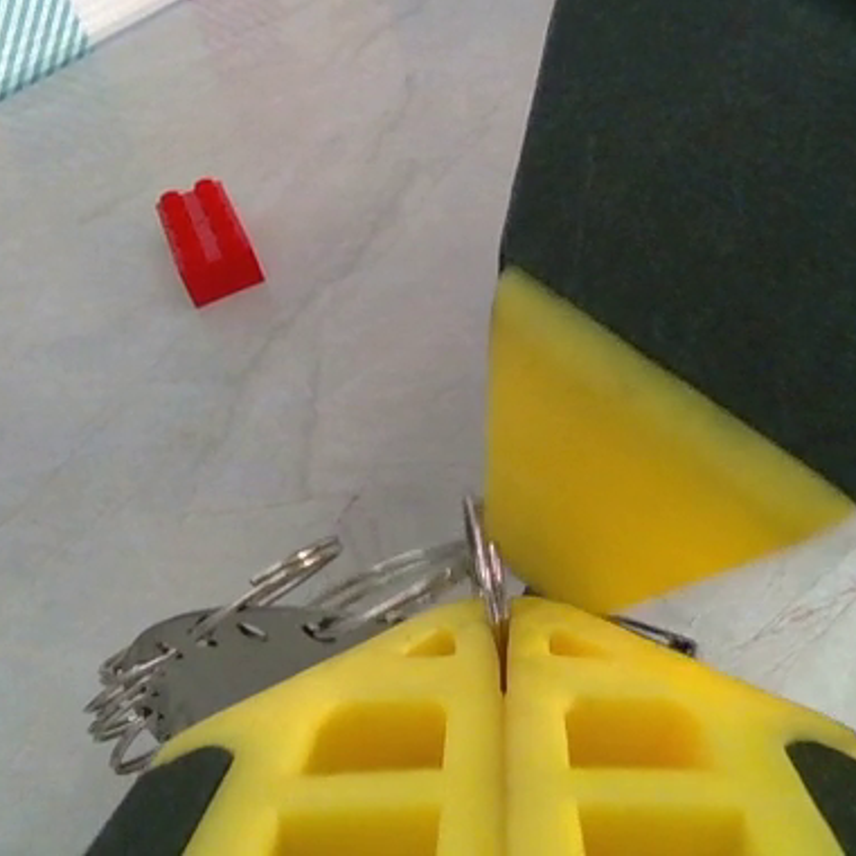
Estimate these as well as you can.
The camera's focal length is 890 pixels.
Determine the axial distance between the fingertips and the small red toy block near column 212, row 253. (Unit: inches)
10.9 in forward.
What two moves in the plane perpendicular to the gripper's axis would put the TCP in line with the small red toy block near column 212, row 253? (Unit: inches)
Go 4.7 in left and 2.6 in down.
